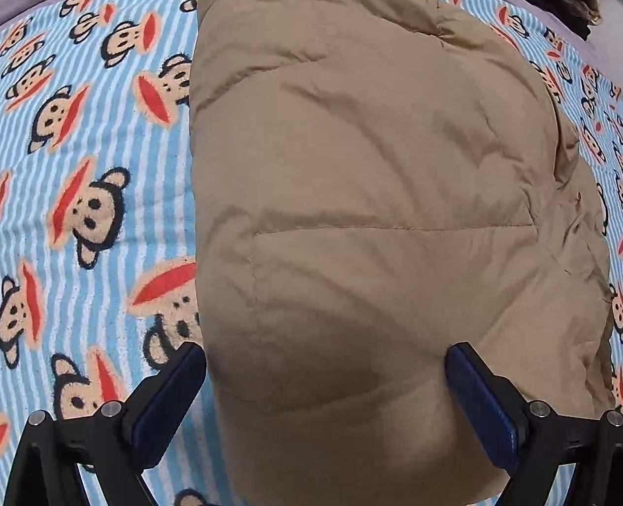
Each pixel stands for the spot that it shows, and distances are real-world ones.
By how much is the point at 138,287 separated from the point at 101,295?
3.1 cm

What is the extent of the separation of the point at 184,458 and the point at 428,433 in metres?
0.144

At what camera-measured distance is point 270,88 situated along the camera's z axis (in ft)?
0.370

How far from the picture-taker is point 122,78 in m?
0.203

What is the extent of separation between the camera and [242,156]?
11.1cm

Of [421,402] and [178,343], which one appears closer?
[421,402]

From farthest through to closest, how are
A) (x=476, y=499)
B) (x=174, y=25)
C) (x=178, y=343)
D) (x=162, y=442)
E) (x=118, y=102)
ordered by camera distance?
(x=174, y=25) → (x=118, y=102) → (x=178, y=343) → (x=476, y=499) → (x=162, y=442)

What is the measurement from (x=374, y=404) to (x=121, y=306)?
163 millimetres

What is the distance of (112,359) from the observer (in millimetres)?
154

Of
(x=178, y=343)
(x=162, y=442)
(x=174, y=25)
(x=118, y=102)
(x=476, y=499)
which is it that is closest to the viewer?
(x=162, y=442)

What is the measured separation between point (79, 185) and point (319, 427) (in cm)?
22.6

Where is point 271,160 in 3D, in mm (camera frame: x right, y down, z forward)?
(-15, -34, 107)

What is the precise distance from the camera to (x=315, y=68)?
0.112 m

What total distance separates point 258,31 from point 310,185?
91 millimetres

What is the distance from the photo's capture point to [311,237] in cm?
10.3

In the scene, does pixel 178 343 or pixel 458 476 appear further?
pixel 178 343

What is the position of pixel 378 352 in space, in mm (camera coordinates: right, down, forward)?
(23, 34, 97)

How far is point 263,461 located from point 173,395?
0.049 metres

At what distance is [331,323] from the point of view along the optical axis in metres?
0.097

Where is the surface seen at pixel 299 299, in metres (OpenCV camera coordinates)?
(-0.004, 0.015, 0.100)

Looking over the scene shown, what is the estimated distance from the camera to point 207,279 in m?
0.112

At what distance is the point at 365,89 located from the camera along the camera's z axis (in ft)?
0.364

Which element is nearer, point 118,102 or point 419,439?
point 419,439
